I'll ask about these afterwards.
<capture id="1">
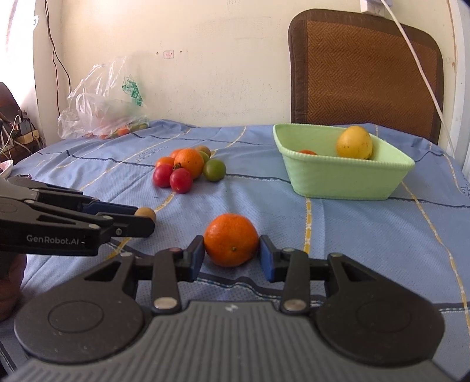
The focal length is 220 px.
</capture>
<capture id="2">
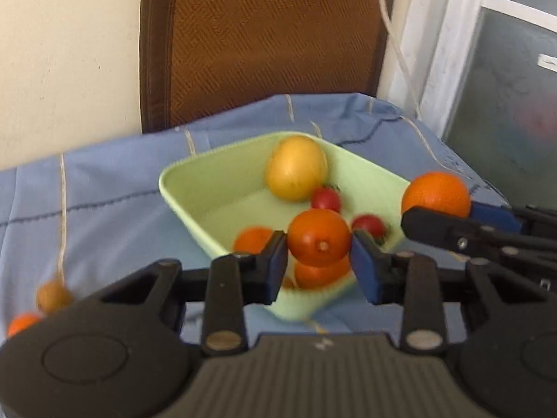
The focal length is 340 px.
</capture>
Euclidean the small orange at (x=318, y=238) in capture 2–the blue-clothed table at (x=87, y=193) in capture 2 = 27.1 cm
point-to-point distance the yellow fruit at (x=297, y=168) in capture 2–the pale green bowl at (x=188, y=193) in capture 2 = 9.7 cm
